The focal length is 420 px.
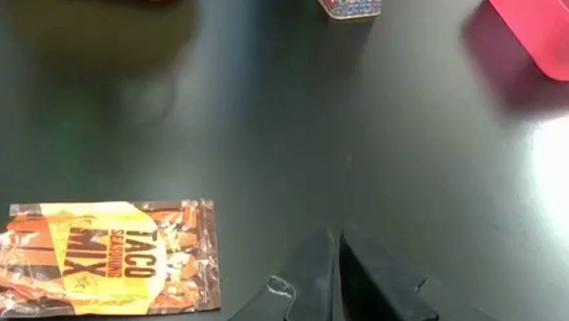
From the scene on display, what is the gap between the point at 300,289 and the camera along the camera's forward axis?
0.229ft

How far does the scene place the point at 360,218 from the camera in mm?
315

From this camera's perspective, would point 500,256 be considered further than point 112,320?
Yes

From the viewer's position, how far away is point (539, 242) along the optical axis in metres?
0.324

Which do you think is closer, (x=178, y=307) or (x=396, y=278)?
(x=396, y=278)

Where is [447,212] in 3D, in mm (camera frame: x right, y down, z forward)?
(130, 41, 330)

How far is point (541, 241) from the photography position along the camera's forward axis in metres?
0.325

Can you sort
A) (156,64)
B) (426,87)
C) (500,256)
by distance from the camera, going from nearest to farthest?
(500,256)
(156,64)
(426,87)

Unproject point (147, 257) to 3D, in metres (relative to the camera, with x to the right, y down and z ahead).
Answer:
(-0.086, 0.061, 0.268)

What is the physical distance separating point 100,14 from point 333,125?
24.8 cm

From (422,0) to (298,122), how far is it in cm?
27.8

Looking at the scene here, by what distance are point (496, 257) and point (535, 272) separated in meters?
0.031

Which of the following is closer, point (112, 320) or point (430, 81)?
point (112, 320)

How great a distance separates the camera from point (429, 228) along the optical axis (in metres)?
0.319

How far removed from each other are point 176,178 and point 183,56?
0.136 meters

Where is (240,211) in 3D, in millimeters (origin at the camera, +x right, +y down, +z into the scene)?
(-31, 36, 305)

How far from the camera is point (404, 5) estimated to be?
19.94 inches

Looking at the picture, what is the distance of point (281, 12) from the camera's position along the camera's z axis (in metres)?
0.461

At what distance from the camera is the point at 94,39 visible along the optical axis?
392mm

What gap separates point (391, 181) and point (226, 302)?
0.162m

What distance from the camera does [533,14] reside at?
0.469 metres

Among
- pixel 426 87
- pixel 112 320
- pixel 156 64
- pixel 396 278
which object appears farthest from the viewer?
pixel 426 87

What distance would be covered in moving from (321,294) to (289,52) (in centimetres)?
37.5
